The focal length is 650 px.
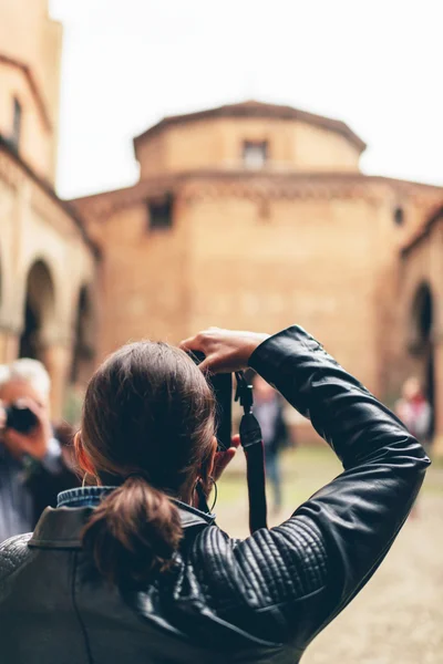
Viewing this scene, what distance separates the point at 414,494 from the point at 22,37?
1837 cm

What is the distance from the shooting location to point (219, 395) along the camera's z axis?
1349 millimetres

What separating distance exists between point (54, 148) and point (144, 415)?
68.4ft

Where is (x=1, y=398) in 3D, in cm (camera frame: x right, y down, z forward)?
(-98, 30, 290)

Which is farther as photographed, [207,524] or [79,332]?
[79,332]

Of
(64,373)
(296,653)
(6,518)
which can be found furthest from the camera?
(64,373)

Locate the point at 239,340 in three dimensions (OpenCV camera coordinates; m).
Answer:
(0.03, 0.02, 1.21)

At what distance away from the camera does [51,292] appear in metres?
17.8

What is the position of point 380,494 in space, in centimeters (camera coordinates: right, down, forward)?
(26, 26, 105)

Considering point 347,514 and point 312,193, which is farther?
point 312,193

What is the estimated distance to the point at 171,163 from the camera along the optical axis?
2459cm

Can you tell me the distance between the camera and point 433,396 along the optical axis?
21719 millimetres

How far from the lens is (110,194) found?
22.7 meters

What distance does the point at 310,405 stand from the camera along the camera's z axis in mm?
1113

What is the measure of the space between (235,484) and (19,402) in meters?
9.37

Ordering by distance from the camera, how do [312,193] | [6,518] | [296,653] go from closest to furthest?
[296,653] < [6,518] < [312,193]

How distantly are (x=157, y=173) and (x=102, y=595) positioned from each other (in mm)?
25199

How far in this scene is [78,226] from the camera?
18953 mm

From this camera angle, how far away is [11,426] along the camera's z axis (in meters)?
2.59

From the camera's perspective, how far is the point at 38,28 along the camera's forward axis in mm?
17938

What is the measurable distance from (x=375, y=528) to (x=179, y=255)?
20.8 meters

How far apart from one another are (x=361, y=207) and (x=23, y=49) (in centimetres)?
1147
